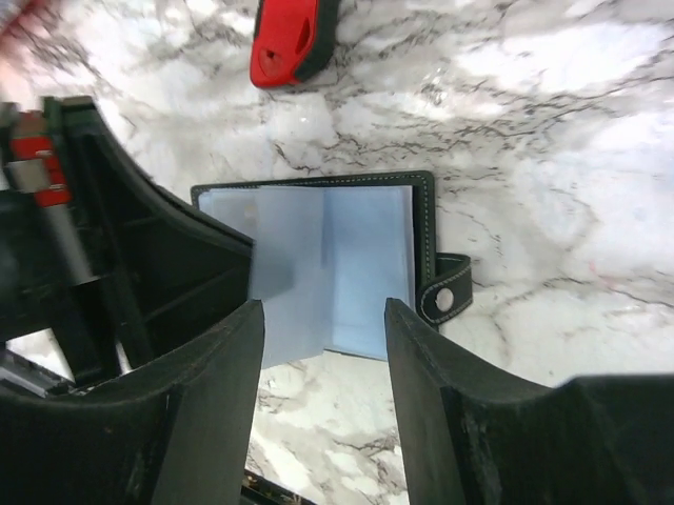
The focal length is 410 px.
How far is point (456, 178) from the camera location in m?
0.196

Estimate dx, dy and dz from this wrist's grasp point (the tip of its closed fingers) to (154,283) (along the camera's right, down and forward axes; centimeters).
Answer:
(-7.0, -0.8, 2.0)

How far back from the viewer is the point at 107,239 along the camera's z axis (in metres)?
0.141

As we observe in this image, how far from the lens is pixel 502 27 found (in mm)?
173

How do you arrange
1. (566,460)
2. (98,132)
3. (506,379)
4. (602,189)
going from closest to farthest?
(566,460), (506,379), (98,132), (602,189)

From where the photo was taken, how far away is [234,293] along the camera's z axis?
197 millimetres

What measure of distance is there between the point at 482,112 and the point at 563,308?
0.097m

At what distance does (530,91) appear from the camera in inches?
6.85

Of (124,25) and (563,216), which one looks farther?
(124,25)

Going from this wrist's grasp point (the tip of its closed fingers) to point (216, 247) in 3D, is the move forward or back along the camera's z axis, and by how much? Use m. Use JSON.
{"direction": "forward", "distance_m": 0.031}

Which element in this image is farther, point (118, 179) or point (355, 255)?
point (355, 255)

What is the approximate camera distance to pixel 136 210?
0.487 ft

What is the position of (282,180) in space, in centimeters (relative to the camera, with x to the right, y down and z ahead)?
(-3.3, -4.3, 23.8)

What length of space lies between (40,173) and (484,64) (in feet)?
0.563

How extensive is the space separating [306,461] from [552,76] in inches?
10.72

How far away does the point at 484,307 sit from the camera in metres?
0.205

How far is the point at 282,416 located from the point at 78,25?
0.308 metres

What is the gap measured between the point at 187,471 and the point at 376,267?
149 mm

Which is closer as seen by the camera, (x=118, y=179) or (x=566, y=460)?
(x=566, y=460)

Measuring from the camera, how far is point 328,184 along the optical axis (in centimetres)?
22.5

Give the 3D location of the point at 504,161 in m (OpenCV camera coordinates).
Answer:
(0.074, -0.042, 0.185)

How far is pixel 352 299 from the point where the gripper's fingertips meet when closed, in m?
0.077

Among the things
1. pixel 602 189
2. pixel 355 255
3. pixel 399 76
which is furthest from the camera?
pixel 355 255

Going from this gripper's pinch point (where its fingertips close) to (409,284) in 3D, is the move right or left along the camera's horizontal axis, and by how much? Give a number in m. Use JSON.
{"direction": "right", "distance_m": 0.040}

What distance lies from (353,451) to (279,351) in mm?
97

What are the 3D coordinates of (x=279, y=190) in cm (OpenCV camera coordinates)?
(-3.0, -3.2, 20.9)

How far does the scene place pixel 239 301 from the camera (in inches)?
7.90
